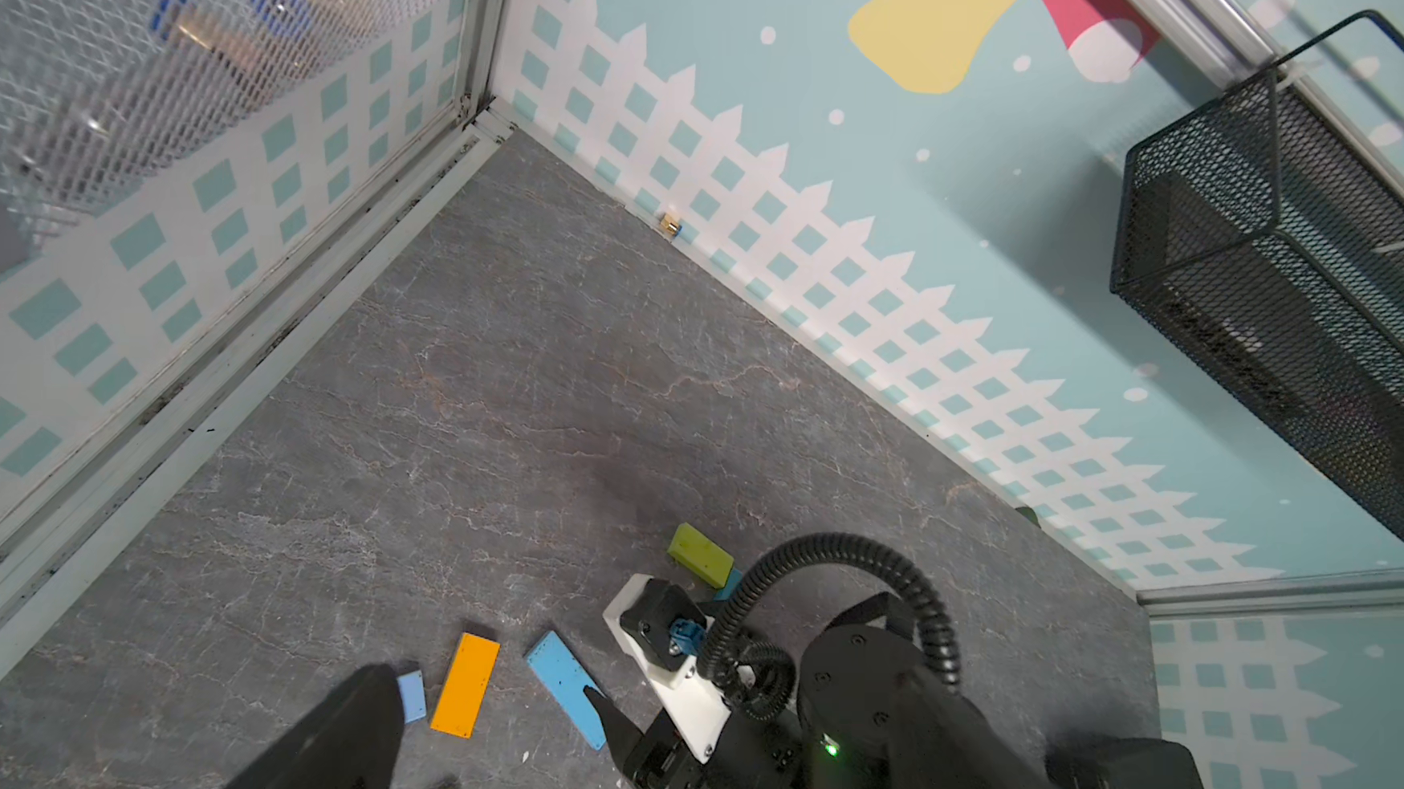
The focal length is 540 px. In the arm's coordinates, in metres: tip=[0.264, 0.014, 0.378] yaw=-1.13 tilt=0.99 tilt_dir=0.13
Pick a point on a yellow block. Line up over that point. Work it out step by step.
Yellow block: at (470, 672)
Going straight down, the gripper lands at: (428, 680)
Offset right in the image ≈ 0.026 m
Offset up in the image ≈ 0.004 m
Image right, in the arm's axes = (cos(yaw), sin(yaw)) = (cos(-1.13), sin(-1.13)) = (0.427, -0.904)
Image up, in the arm's axes = (-sin(yaw), cos(yaw)) = (0.904, 0.427)
Move = offset right × image right + offset up × image up = 0.026 × (0.427, -0.904) + 0.004 × (0.904, 0.427) = (0.015, -0.022) m
Target = tip + move = (0.264, 0.014) + (0.015, -0.022) = (0.279, -0.008) m
Length of the move = √(0.015² + (-0.022)²) = 0.027 m
Lined up before the move (within 0.02 m)? 0.027 ≥ 0.02, so no
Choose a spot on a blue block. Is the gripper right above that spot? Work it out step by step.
Blue block: at (550, 658)
Going straight down, the gripper lands at: (428, 680)
Offset right in the image ≈ 0.087 m
Offset up in the image ≈ 0.014 m
Image right, in the arm's axes = (cos(yaw), sin(yaw)) = (cos(-1.13), sin(-1.13)) = (0.427, -0.904)
Image up, in the arm's axes = (-sin(yaw), cos(yaw)) = (0.904, 0.427)
Move = offset right × image right + offset up × image up = 0.087 × (0.427, -0.904) + 0.014 × (0.904, 0.427) = (0.050, -0.073) m
Target = tip + move = (0.264, 0.014) + (0.050, -0.073) = (0.314, -0.059) m
Length of the move = √(0.050² + (-0.073)²) = 0.088 m
Lined up (within 0.02 m)? 0.088 ≥ 0.02, so no
